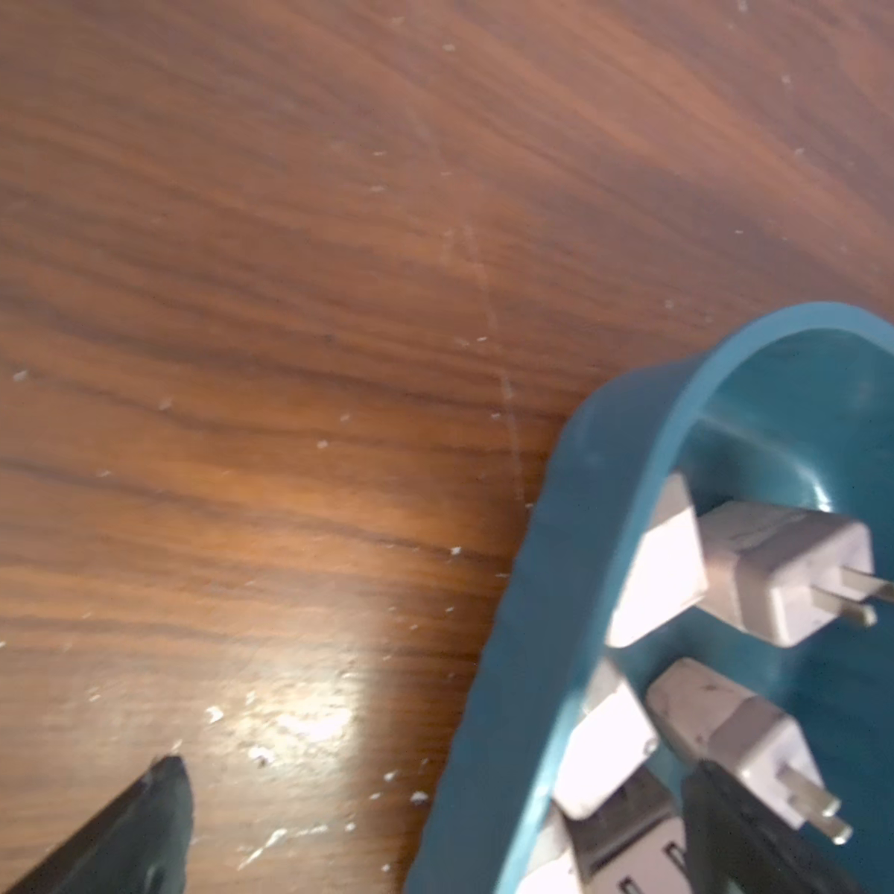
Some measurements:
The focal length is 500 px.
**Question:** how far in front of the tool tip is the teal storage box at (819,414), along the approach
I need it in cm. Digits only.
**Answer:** 9.3

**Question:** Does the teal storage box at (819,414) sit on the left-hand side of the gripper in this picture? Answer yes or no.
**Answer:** No

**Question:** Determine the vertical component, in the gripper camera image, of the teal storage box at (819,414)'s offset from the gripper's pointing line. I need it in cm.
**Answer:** 2.6 up

